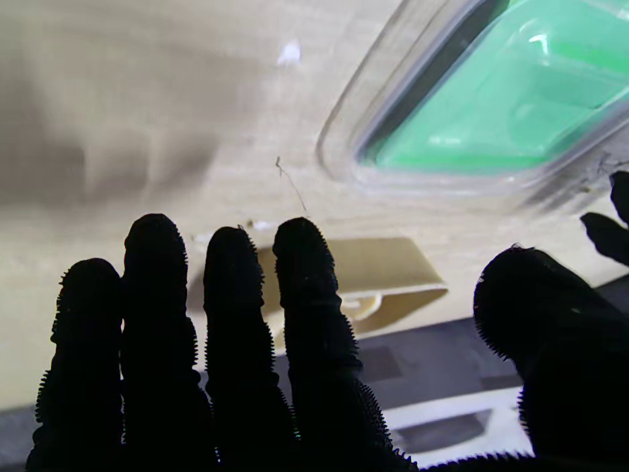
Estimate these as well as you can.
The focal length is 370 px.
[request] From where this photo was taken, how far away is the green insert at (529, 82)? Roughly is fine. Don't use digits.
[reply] seven inches
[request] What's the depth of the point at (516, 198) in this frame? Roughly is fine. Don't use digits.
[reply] twelve inches
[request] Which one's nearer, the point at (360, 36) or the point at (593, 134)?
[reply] the point at (360, 36)
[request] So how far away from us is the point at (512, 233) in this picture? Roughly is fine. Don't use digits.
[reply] fifteen inches
